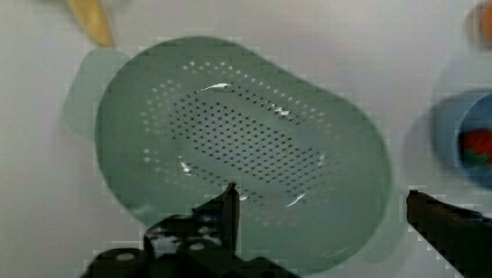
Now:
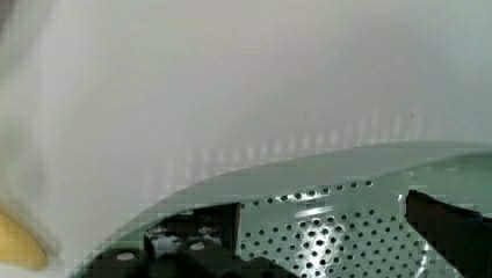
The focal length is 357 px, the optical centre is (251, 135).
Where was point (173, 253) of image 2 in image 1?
on the gripper
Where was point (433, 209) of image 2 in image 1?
on the gripper
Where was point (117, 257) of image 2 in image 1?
on the gripper
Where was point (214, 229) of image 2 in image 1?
on the gripper
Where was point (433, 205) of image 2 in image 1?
on the gripper
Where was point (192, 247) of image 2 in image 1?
on the gripper
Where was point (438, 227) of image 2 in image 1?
on the gripper
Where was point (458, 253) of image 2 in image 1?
on the gripper
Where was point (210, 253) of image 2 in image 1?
on the gripper
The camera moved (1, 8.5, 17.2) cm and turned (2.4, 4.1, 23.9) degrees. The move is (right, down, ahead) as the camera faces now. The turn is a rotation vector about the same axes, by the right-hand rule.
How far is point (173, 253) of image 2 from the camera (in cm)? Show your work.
In image 1: it moves with the camera, so can't triangulate
Depth ≈ 10.5 cm
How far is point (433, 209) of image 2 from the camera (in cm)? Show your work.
In image 1: it moves with the camera, so can't triangulate
Depth ≈ 14.9 cm
